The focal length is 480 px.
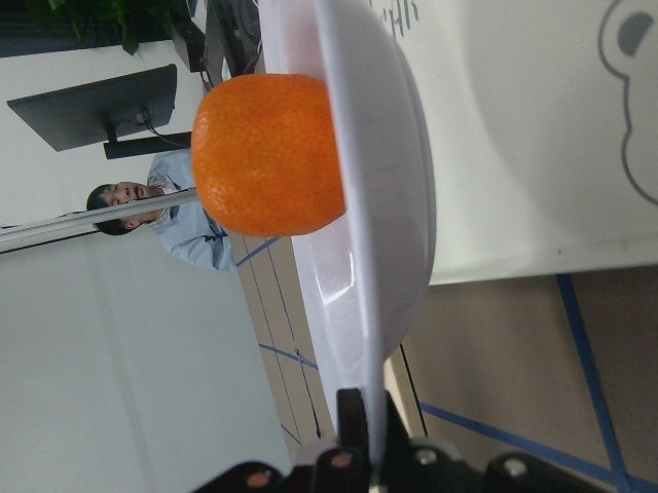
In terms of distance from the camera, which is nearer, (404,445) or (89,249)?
(404,445)

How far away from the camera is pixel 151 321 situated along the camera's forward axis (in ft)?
7.287

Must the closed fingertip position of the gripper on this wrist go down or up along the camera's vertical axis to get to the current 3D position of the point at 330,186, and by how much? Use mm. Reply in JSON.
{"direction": "up", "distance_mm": 79}

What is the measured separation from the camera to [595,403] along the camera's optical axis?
0.265m

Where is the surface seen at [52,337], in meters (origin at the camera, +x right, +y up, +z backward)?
(-1.250, -0.417, -2.098)

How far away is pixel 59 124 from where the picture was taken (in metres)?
1.043

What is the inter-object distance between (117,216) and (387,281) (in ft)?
4.294

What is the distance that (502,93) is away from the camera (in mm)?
272

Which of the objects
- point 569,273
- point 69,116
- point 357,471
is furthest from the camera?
point 69,116

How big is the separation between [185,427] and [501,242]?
2.214 m

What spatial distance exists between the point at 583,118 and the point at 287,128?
0.157 metres

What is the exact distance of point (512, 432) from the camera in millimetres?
344

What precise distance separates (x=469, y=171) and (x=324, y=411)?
0.639 metres

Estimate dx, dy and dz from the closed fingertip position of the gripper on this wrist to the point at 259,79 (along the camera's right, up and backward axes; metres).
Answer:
(-0.037, 0.118, -0.007)

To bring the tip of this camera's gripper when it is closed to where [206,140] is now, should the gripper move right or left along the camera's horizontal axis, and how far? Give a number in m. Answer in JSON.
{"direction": "left", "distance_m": 0.053}

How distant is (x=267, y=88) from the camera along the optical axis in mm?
161

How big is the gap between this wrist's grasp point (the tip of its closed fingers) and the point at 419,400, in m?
0.339

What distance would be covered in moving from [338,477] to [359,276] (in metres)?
0.046

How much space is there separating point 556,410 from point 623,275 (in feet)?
0.360

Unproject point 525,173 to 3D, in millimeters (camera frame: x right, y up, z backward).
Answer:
(109, 40, -270)

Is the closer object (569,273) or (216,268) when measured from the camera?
(569,273)

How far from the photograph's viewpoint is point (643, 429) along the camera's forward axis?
0.240 m

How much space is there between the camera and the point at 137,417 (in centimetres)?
213.7

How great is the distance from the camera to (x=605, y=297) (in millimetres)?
243

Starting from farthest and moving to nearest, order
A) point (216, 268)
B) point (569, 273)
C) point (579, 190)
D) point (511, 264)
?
point (216, 268) → point (511, 264) → point (569, 273) → point (579, 190)

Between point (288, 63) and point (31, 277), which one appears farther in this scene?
point (31, 277)

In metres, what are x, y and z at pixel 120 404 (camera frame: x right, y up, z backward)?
(-0.961, -0.722, -2.127)
